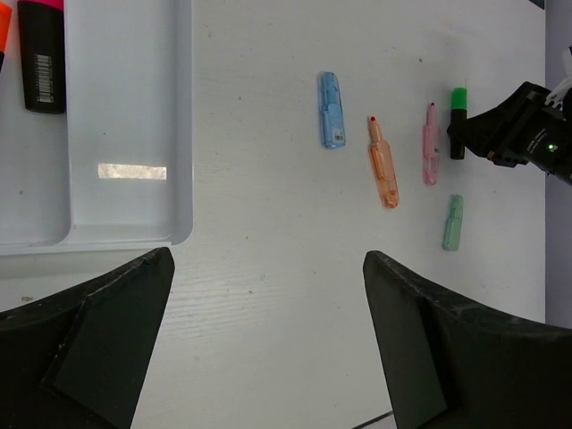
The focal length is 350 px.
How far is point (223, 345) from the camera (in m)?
0.34
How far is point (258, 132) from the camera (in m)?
0.36
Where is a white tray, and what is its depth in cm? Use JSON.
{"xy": [125, 107], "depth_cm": 29.1}
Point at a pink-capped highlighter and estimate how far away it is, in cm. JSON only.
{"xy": [42, 58], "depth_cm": 24.6}
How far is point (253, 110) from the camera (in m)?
0.35
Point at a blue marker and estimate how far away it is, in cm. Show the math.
Location: (332, 121)
Edges: (327, 71), (334, 148)
Size in the image = sqrt((334 - 327)^2 + (148 - 71)^2) = 77 px
Real size: about 8.6 cm
Distance = focal length * real size / size in the image = 350 * 8.6 / 77 = 39.1 cm
